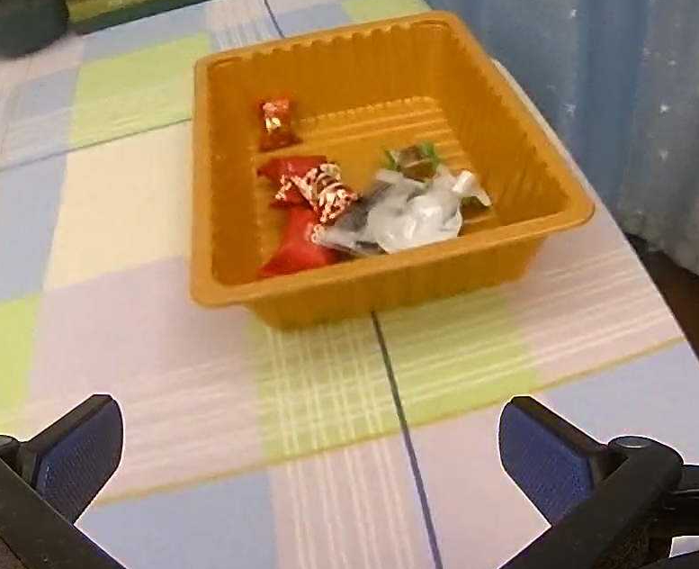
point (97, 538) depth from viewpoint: 31 cm
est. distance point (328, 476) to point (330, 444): 2 cm
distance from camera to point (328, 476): 33 cm
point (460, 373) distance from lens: 36 cm
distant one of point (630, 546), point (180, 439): point (180, 439)
